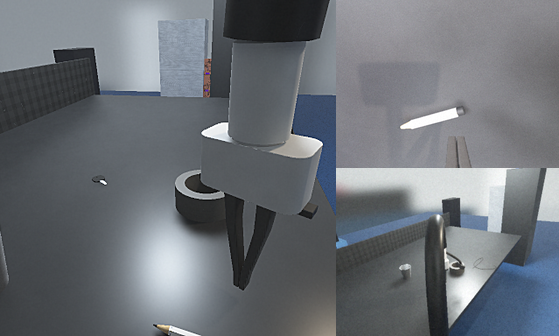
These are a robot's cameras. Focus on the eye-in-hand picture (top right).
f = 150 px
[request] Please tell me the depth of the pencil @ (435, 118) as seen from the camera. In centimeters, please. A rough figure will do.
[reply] About 19 centimeters.
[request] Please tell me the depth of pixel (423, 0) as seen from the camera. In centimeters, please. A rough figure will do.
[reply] About 11 centimeters.
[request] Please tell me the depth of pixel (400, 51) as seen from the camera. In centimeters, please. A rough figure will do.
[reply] About 14 centimeters.
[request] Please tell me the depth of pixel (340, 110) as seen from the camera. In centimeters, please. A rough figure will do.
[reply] About 18 centimeters.
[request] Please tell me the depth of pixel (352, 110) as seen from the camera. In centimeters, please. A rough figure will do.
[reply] About 18 centimeters.
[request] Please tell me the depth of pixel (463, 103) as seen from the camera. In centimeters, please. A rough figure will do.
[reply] About 18 centimeters.
